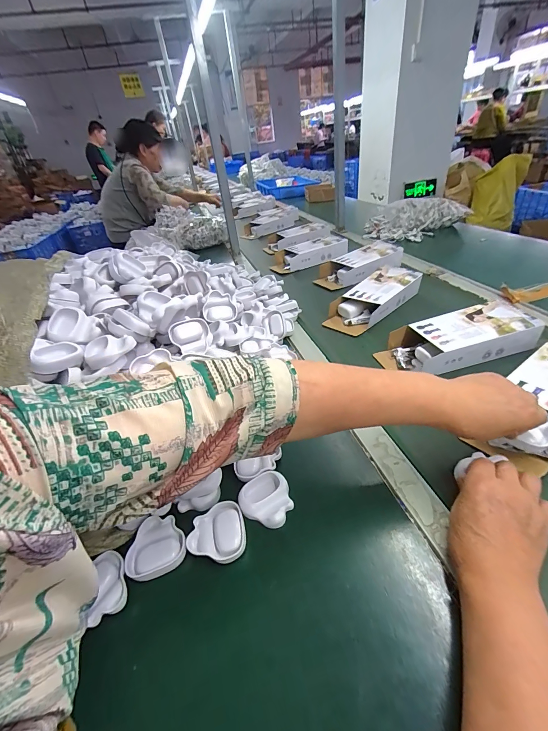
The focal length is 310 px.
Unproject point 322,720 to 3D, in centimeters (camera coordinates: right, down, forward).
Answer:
(3.7, 27.1, 23.9)

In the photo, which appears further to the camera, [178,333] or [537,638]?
[178,333]

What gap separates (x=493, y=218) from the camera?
7.425 feet

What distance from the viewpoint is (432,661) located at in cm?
25.1

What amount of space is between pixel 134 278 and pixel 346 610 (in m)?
0.56

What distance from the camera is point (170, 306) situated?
47.2 centimetres

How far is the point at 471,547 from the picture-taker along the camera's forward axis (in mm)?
272

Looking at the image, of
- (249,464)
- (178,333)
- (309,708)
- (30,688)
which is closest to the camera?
(30,688)

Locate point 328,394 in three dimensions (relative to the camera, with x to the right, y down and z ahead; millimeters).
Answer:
(51, 27, 295)

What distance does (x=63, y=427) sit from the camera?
19.6cm

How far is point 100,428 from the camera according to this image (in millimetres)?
210

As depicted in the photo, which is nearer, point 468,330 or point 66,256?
point 468,330

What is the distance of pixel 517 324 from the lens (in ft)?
1.67

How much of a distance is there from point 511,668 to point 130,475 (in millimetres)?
284

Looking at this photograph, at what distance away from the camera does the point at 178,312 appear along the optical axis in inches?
19.26

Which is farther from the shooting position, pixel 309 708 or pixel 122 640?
pixel 122 640

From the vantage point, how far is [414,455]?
40.2cm

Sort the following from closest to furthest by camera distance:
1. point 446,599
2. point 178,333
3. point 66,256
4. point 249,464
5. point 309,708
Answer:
point 309,708 < point 446,599 < point 249,464 < point 178,333 < point 66,256

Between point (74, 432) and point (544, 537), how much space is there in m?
0.38

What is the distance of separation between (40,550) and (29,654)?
0.10 meters

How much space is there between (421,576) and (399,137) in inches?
109.02

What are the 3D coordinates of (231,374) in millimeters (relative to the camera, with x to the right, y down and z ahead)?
(-38, 8, 278)

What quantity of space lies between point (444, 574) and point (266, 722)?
0.19m
